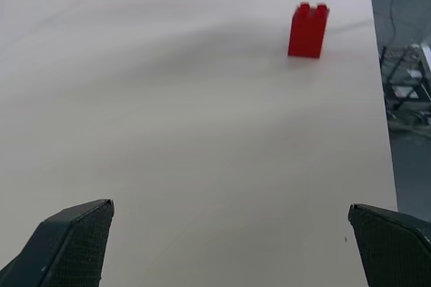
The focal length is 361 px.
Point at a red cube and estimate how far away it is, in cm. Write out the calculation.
Pixel: (308, 30)
Edges: (302, 57), (313, 6)
Size in the image = sqrt((313 - 302)^2 + (57 - 6)^2) = 52 px
True size: about 4.6 cm
Depth = focal length * true size / size in the image = 361 * 4.6 / 52 = 31.9 cm
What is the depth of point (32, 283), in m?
0.061
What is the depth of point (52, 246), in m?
0.068
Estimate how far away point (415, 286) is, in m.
0.072
